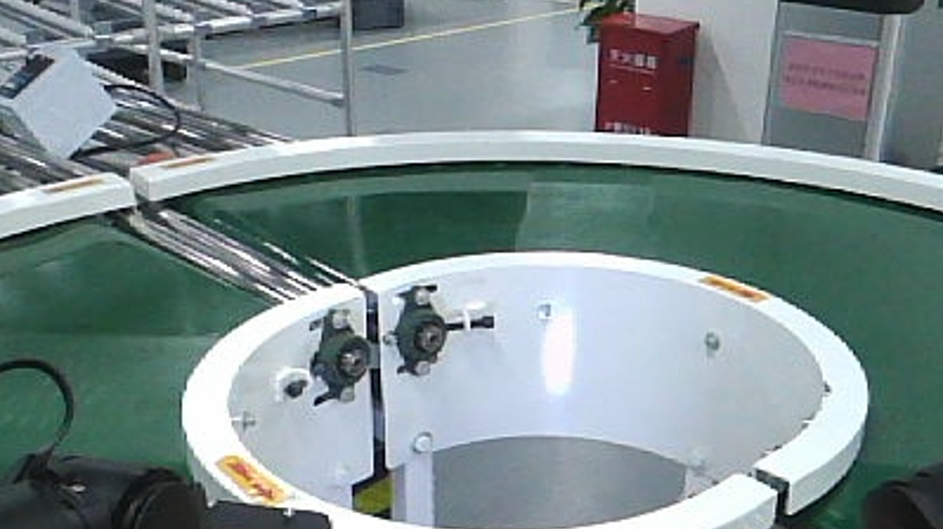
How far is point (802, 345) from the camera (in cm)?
116.0
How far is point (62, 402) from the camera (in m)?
1.117
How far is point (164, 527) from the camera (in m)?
0.430
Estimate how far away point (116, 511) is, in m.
0.425
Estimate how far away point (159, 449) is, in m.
1.031
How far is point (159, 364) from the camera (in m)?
1.180
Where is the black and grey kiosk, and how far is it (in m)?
(847, 60), 3.320 m
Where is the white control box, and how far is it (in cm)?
(46, 93), 199.0 cm
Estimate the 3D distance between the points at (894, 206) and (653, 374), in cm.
53.8
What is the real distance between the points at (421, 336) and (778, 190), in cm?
71.6
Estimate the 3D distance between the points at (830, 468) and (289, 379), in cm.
54.8
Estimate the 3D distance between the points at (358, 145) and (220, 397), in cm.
83.0
